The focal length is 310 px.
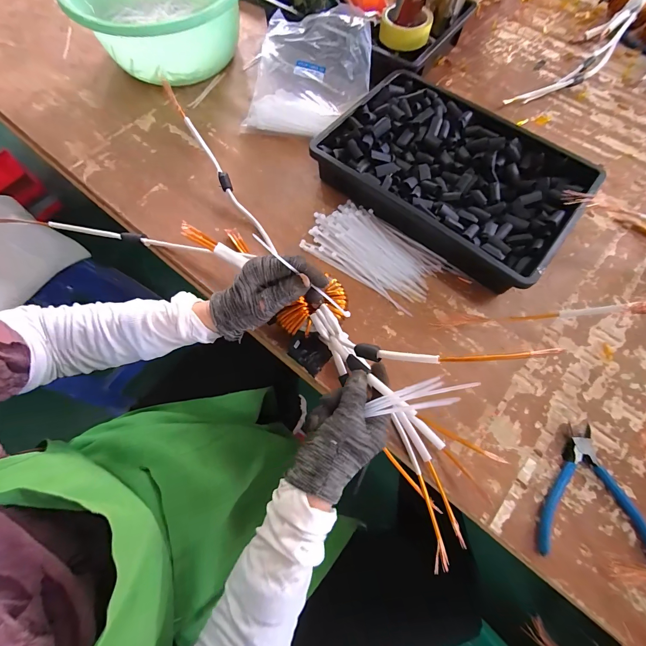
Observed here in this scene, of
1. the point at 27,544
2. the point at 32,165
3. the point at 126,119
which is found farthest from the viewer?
the point at 32,165

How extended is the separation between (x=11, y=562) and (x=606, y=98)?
3.345 feet

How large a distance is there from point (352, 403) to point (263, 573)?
0.165m

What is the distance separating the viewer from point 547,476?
1.179 ft

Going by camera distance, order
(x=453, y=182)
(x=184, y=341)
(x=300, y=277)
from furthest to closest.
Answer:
1. (x=453, y=182)
2. (x=184, y=341)
3. (x=300, y=277)

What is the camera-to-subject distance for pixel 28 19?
0.708 m

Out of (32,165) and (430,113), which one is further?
(32,165)

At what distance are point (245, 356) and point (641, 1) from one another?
125.3 centimetres

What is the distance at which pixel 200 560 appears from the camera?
356 millimetres

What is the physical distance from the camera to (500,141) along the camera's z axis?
464 mm

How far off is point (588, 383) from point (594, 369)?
2.2 cm

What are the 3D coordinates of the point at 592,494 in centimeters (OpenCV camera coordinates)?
(30.7, 19.5, 35.1)

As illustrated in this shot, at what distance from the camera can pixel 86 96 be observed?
22.98 inches

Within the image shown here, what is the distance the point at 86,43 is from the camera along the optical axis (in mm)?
642

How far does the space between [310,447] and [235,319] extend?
0.154 metres

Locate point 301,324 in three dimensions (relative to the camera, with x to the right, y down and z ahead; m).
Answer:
(-0.026, 0.002, 0.384)

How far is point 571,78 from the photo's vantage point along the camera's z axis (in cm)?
58.1

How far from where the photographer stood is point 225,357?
1034 mm

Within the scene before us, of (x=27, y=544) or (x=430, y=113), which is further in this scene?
(x=430, y=113)

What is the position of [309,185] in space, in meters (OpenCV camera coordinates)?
(-0.023, -0.233, 0.524)

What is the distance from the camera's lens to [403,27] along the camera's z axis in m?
0.559

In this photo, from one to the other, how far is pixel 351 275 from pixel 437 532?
1.078ft

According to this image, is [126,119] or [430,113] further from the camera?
[126,119]
